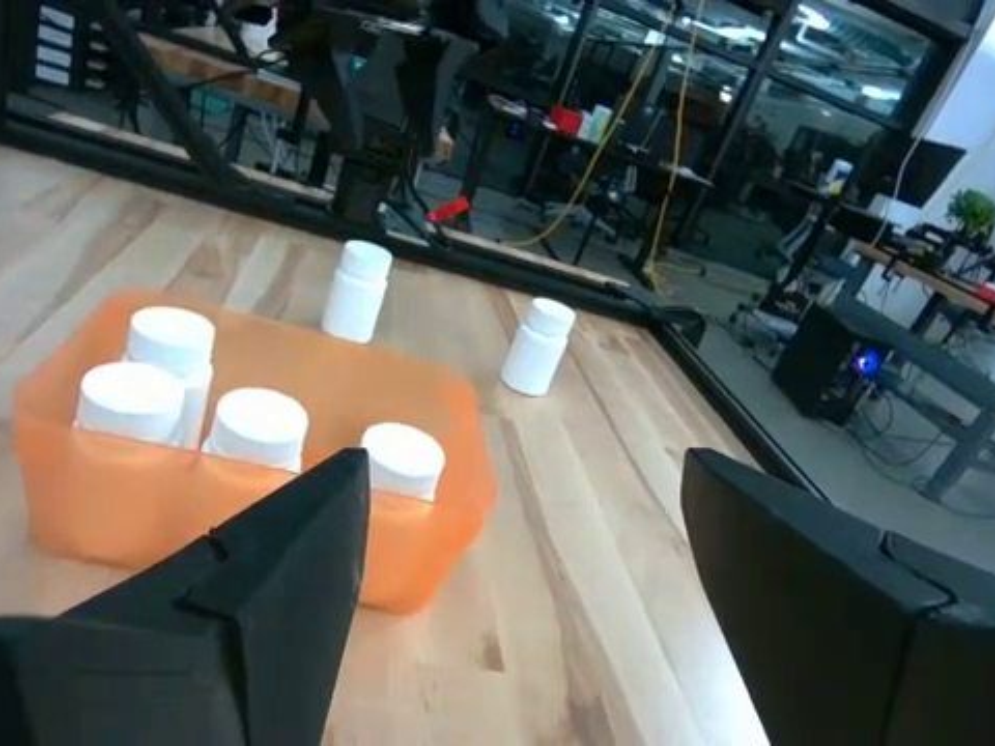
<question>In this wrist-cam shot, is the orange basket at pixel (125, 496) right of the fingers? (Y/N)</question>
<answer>N</answer>
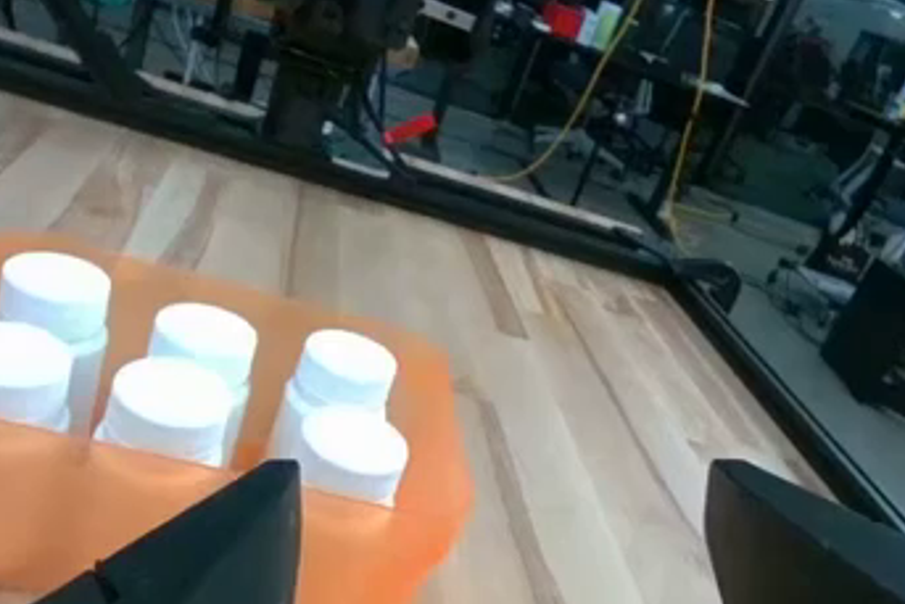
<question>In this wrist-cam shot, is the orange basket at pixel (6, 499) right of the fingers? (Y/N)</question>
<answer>N</answer>
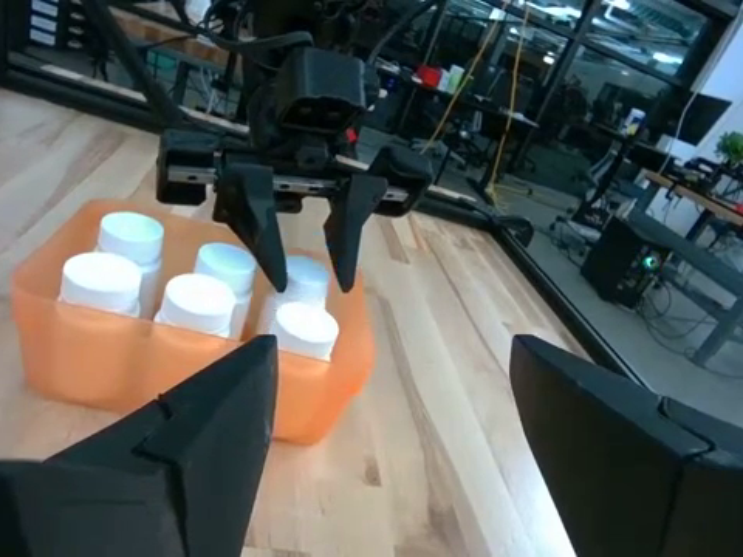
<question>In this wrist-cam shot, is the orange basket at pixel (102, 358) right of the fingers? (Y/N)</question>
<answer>N</answer>
